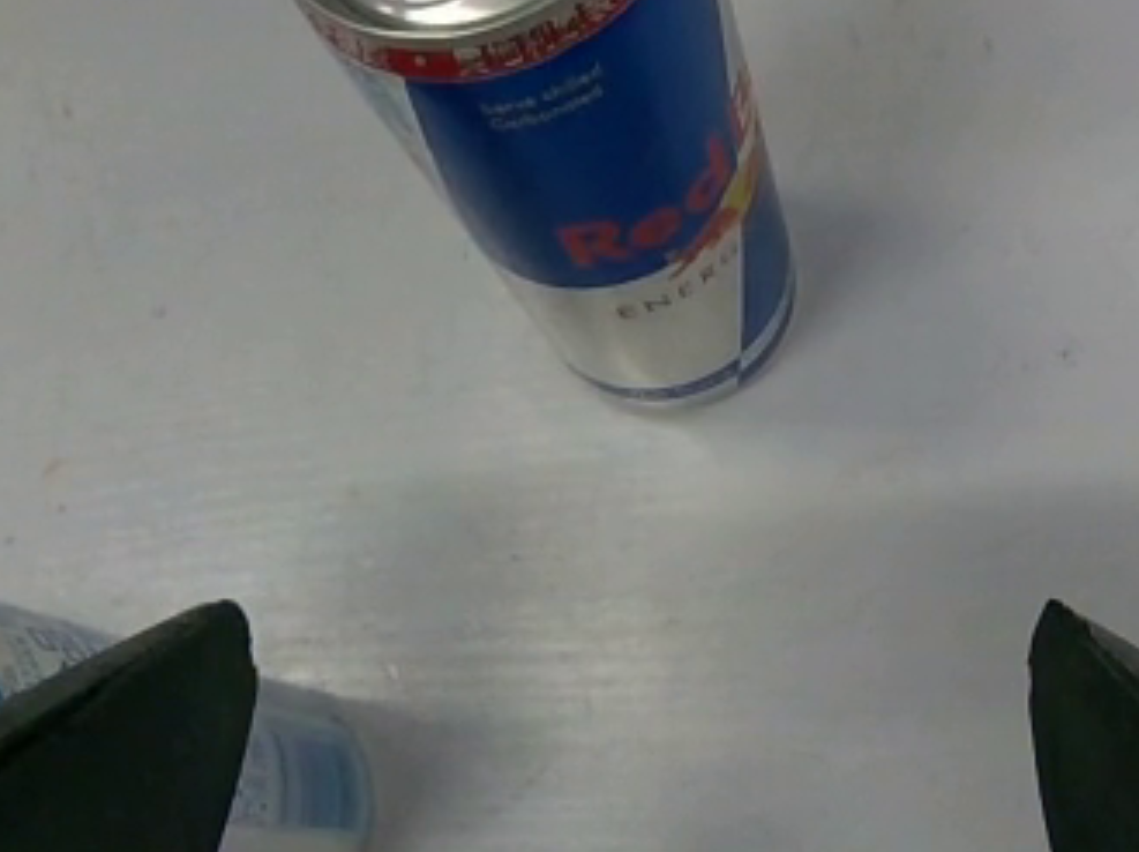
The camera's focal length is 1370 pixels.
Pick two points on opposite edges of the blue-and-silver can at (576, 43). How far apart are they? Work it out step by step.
Actual size: about 4.9 cm
Opposite edges: (365, 97), (728, 5)
Apparent size = sqrt((728 - 365)^2 + (97 - 5)^2) = 374 px
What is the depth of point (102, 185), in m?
0.323
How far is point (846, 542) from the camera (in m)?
0.266
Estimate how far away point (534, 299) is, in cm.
23.0
